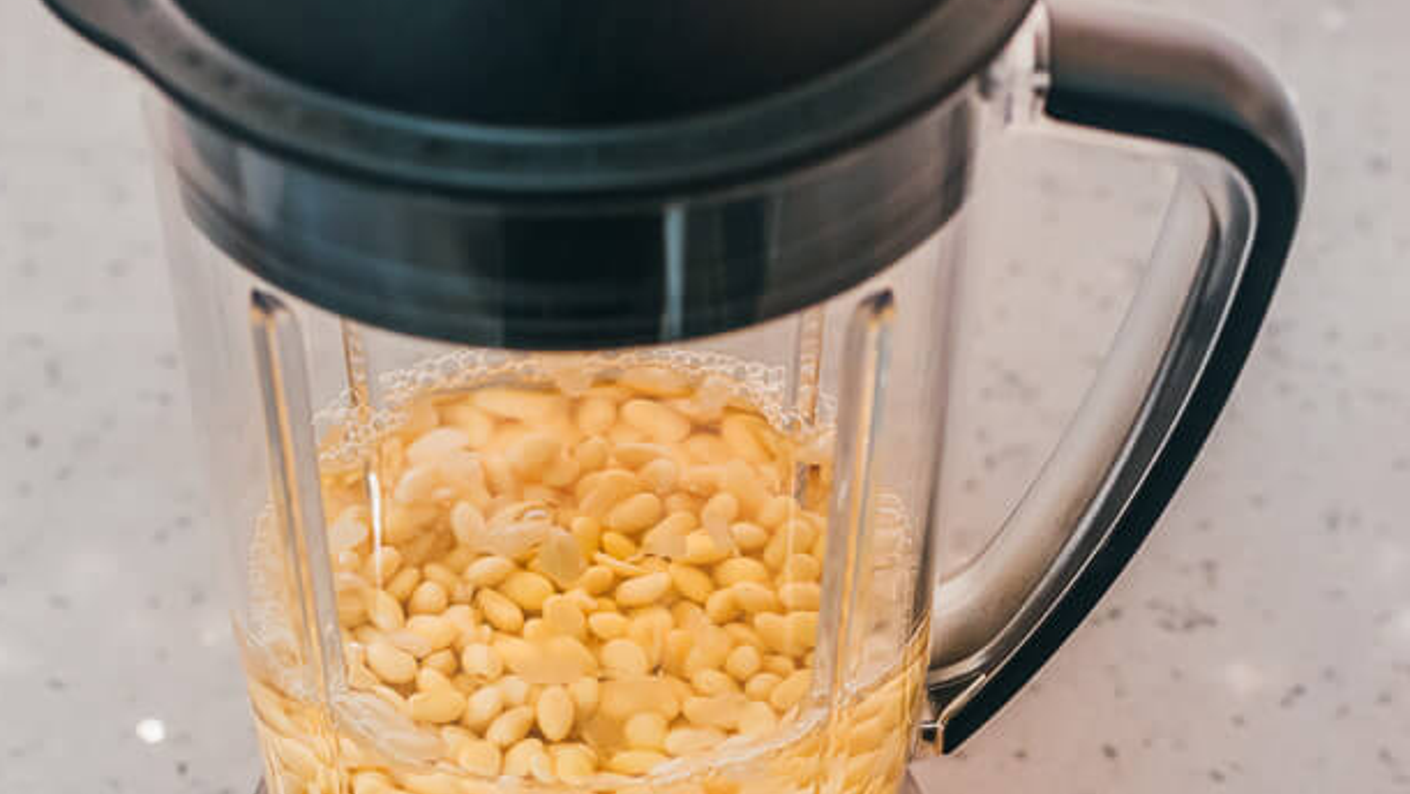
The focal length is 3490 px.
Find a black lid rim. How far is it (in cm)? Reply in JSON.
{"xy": [525, 155], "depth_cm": 48.0}
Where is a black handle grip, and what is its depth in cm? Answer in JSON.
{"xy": [1205, 370], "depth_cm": 57.7}
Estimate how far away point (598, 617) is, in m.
0.588
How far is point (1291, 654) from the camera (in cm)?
75.5
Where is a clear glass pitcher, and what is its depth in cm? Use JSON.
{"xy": [651, 608], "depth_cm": 59.1}
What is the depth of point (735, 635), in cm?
59.1
